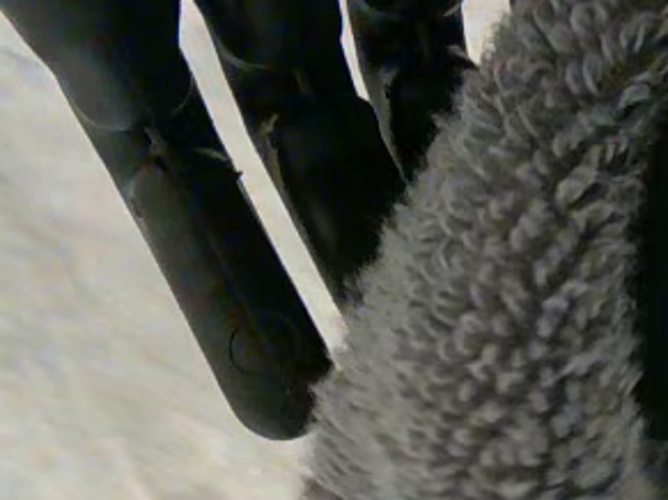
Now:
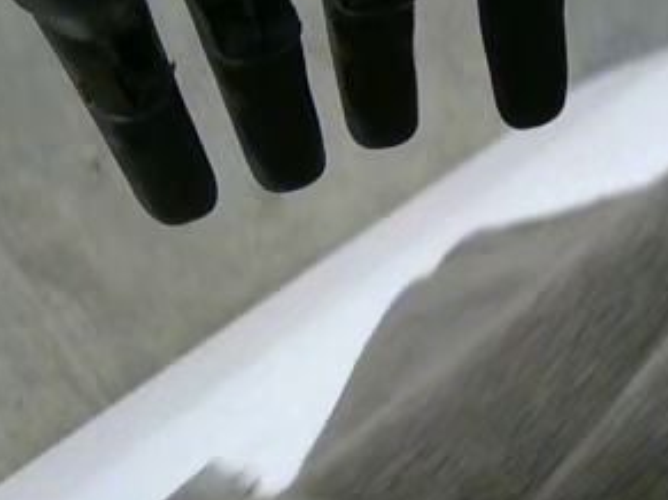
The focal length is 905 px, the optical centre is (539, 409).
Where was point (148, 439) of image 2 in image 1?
out of view
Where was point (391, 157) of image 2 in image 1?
hidden
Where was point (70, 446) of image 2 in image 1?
out of view
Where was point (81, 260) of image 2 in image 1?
out of view
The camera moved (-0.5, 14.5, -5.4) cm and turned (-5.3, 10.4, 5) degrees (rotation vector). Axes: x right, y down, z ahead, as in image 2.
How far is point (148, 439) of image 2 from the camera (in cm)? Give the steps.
Match in image 1: out of view, so can't triangulate
Depth ≈ 54.6 cm
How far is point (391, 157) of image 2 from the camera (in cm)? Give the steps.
Match in image 1: hidden, so can't triangulate
Depth ≈ 85.6 cm
